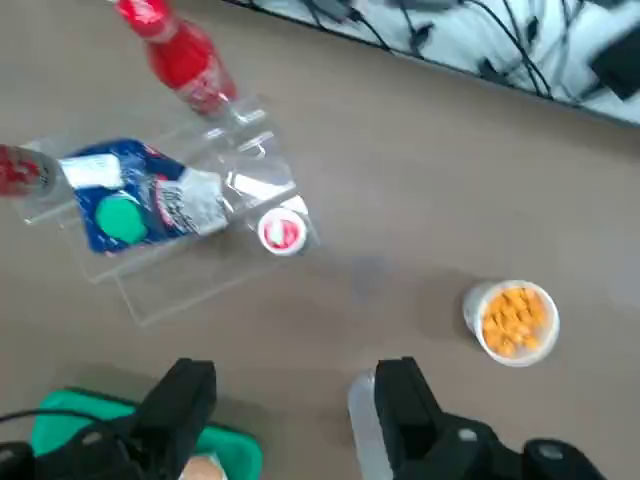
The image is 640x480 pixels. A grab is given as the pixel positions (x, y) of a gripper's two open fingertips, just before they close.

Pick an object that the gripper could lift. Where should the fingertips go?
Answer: [[265, 206], [302, 255]]

